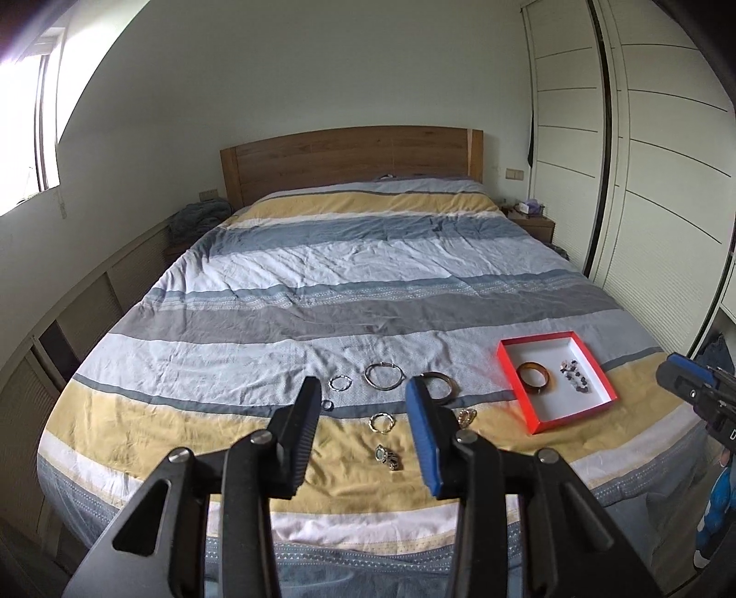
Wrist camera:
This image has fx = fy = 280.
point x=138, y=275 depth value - 135.5 centimetres.
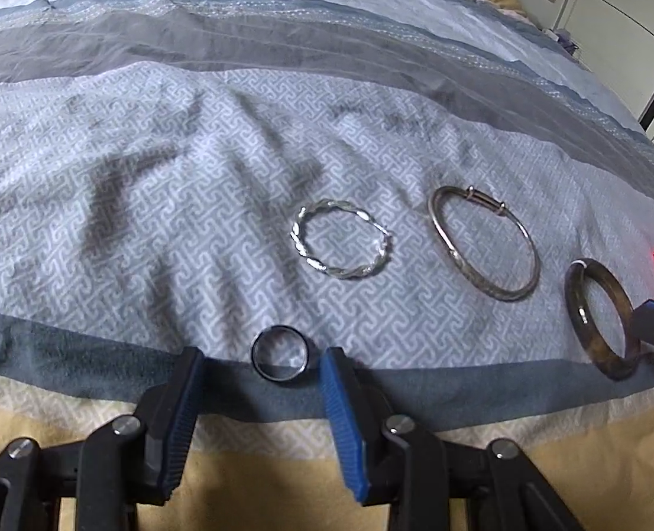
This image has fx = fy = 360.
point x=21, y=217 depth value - 11.0 centimetres.
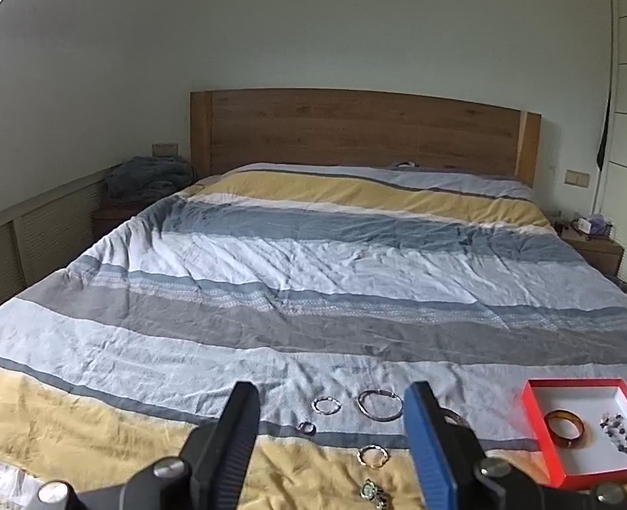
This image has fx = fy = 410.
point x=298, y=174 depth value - 175.4 centimetres.
